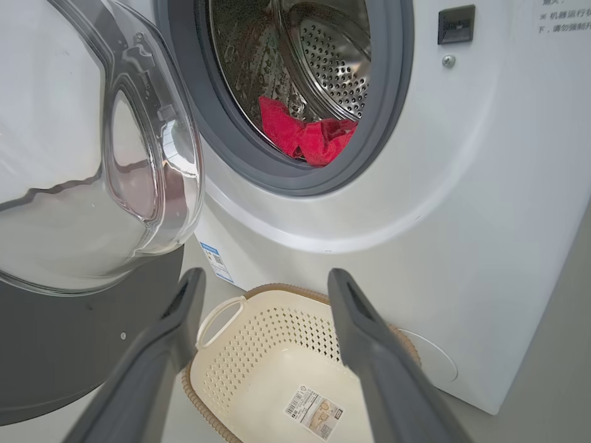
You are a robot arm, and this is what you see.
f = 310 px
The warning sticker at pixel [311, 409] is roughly 49mm across.
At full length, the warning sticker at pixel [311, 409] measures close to 74mm.
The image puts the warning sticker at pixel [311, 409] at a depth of 462mm.
